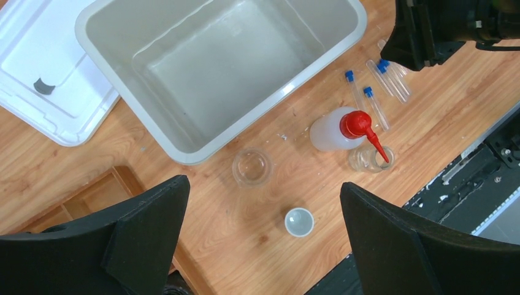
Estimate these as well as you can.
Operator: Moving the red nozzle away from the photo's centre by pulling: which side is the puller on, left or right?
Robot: Right
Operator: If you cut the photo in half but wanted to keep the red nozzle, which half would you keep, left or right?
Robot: Right
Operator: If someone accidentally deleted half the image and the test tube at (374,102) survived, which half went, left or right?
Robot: Left
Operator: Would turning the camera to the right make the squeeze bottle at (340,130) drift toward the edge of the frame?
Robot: No
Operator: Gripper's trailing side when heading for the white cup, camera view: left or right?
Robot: Left
